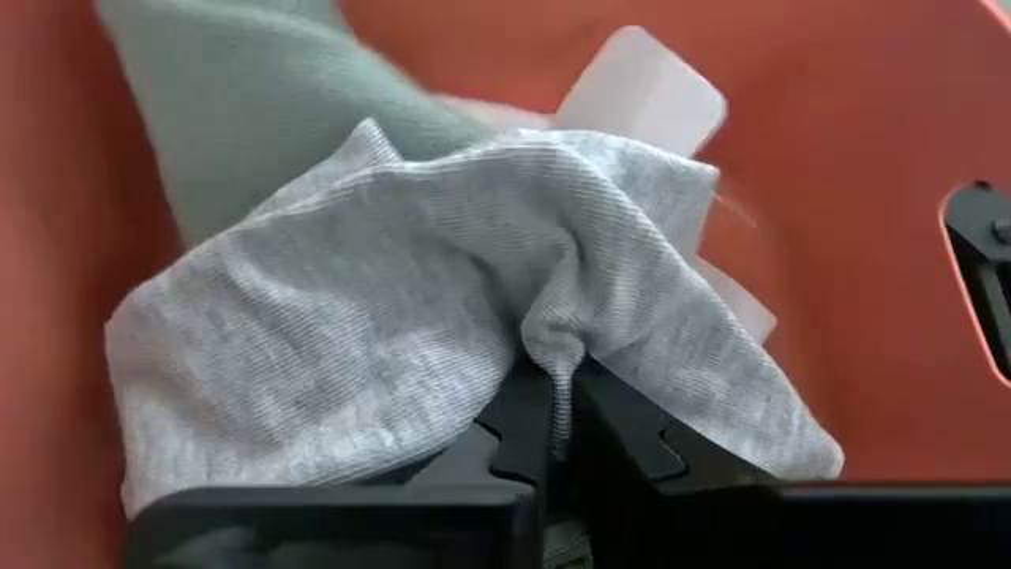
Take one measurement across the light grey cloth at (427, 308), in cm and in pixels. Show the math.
Real size ≈ 10.8 cm
Edge pixels: (107, 325), (713, 293)
Apparent size = √((713 − 107)² + (325 − 293)²) = 607 px
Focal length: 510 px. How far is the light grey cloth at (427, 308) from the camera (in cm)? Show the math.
Depth = focal length × real size ÷ apparent size = 510 × 10.8 ÷ 607 = 9.1 cm
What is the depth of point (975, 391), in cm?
11.1
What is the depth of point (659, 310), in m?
0.096
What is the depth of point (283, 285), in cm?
8.7
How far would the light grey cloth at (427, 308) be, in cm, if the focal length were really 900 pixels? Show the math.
Depth = focal length × real size ÷ apparent size = 900 × 10.8 ÷ 607 = 16.0 cm
